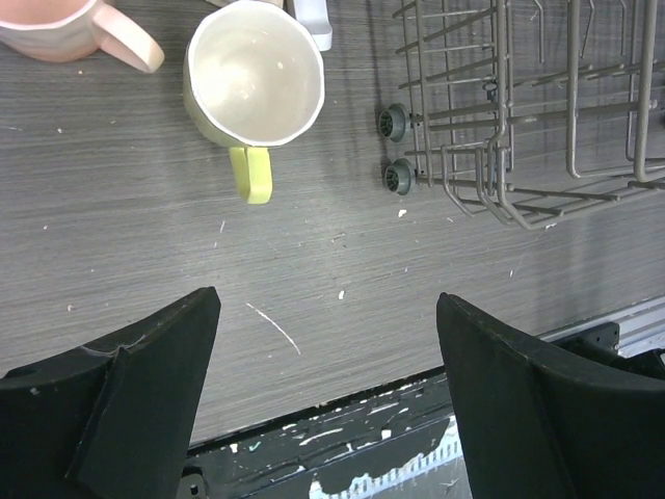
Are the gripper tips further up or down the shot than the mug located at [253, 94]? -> The gripper tips are further down in the shot.
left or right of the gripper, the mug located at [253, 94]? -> Looks like left.
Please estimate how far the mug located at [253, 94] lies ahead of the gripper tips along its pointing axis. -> The mug located at [253, 94]: 0.227 m.
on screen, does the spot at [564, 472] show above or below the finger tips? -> In the 2D image, the spot at [564, 472] is below the finger tips.
